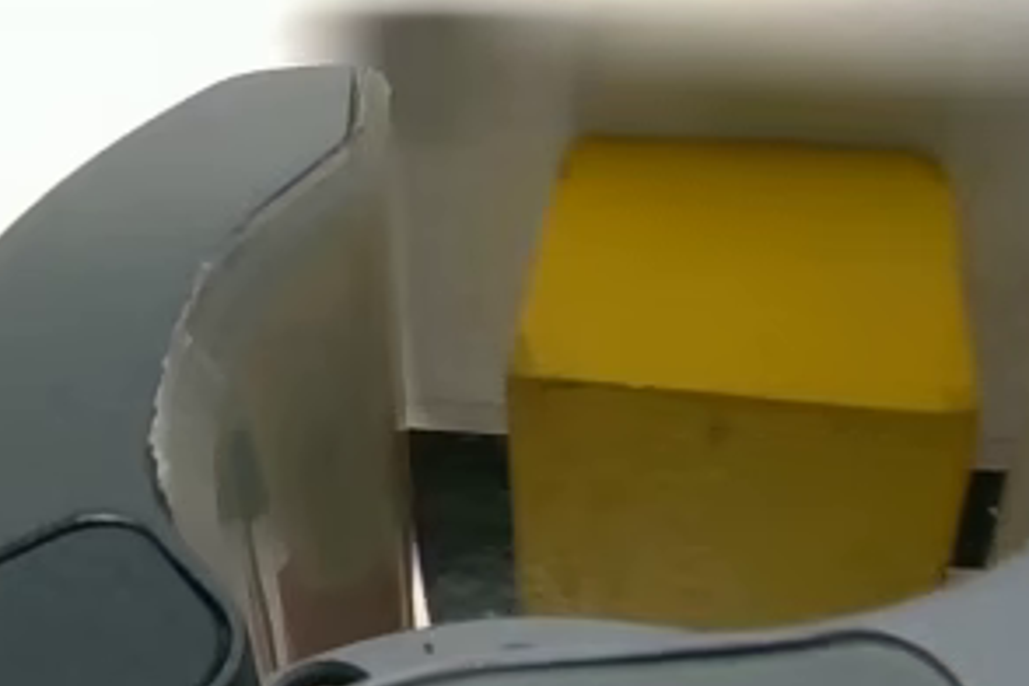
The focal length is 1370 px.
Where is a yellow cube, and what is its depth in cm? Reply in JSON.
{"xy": [743, 355], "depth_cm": 12.4}
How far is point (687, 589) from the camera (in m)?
0.135
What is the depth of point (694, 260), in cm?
13.5
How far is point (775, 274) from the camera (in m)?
0.131
